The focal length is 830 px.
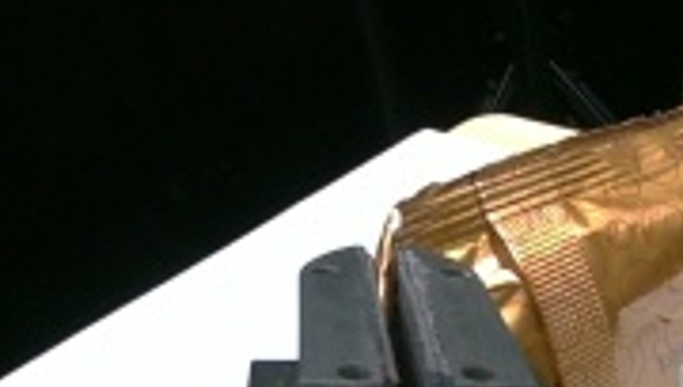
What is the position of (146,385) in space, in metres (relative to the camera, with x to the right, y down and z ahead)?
(-0.099, 0.097, 0.407)

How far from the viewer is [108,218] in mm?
1195

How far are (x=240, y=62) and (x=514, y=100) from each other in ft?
1.711

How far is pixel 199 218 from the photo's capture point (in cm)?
128.5

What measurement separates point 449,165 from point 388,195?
4.7 centimetres

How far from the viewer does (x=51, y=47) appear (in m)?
1.098

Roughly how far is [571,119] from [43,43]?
0.929m

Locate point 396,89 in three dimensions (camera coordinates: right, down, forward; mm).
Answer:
(93, -176, 1455)

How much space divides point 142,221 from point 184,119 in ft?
0.540

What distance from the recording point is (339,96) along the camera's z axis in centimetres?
139.1

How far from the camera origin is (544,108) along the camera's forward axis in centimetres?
150.9

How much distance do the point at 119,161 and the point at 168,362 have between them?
814mm

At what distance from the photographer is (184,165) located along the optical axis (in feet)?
4.102

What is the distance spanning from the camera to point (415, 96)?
1.479 metres

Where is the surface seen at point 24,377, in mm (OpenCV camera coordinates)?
(-173, 100, 436)

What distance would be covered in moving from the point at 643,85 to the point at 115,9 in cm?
90.7

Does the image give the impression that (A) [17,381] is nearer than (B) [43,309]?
Yes

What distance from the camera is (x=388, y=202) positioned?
0.508m

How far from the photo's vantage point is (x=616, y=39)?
146.7 cm

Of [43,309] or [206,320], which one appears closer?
[206,320]
